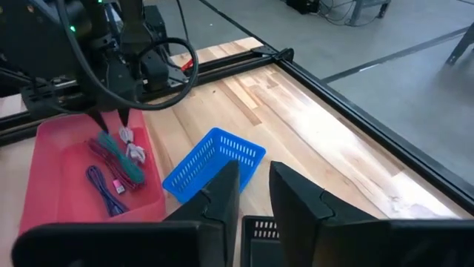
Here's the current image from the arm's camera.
**Question:** The pink tray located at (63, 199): how do the jaws need to move on all three axes to get there? Round it.
**Answer:** 31 centimetres left / 20 centimetres down / 25 centimetres forward.

**Question:** Along the tool's up/down axis, how far is the black basket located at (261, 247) from the gripper's pointing line? Round it.
**Answer:** 24 centimetres down.

**Question:** left or right of the gripper, the black basket?
**Answer:** Right.

**Question:** Range to the black basket? Round it.
**Answer:** Around 36 centimetres.

